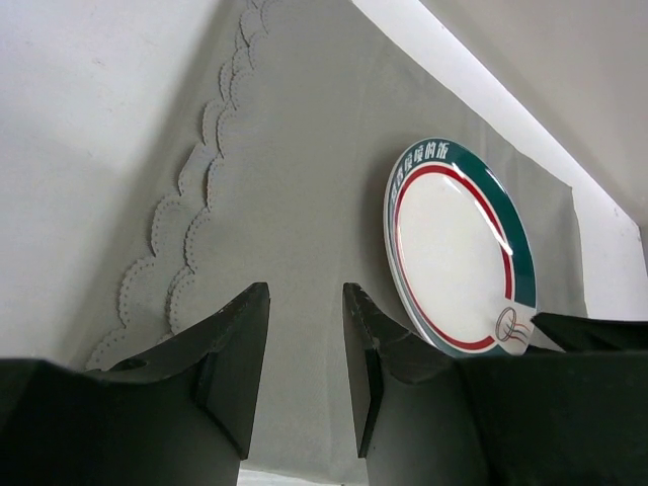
Does the camera see the spot at pixel [577, 248] from a shorter distance than the spot at pixel [156, 366]? -> No.
am i right that the spot at pixel [591, 207] is further from camera than the spot at pixel [113, 85] -> Yes.
I want to know how far the spot at pixel [52, 46] is from the camera. (Unit: metres) -> Roughly 0.200 m.
What depth does the camera see the spot at pixel [623, 264] at (metres)? -> Roughly 0.628 m.
distance from camera to the spot at pixel [597, 26] (metres)? -> Roughly 0.454 m.
Taking depth into account, what's the distance between the spot at pixel [52, 46] and the spot at pixel [156, 366] (metres)? -> Roughly 0.209 m.
If I drew a straight line from the spot at pixel [577, 248] to the spot at pixel [623, 264], how long would it be (metres)? -> Roughly 0.220 m.
